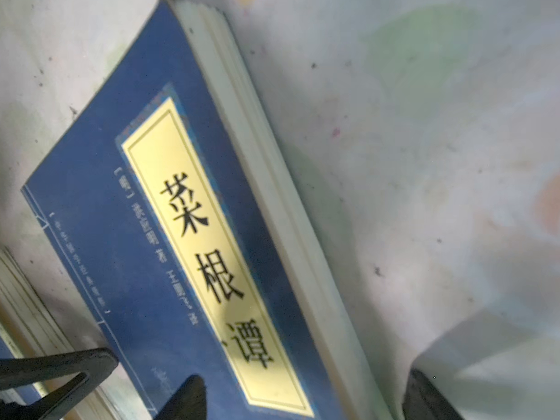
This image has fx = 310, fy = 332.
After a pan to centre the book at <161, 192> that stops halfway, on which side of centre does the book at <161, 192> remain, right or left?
left

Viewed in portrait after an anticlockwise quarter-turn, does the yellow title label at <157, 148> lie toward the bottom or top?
bottom

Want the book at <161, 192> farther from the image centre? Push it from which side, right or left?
right

